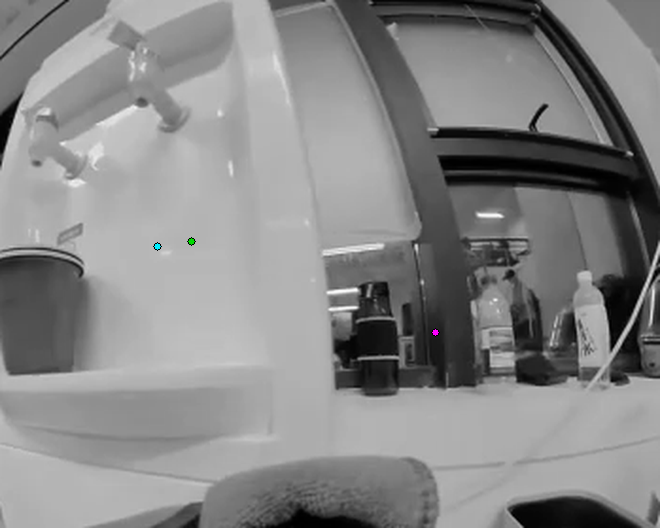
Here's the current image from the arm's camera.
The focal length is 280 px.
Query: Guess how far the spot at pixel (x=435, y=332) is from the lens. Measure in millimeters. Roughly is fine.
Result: 723
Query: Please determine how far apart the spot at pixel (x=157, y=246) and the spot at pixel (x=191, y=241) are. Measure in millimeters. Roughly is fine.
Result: 26
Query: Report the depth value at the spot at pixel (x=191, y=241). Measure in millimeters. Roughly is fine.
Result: 164
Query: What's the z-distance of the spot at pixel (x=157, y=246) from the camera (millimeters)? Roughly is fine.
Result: 166
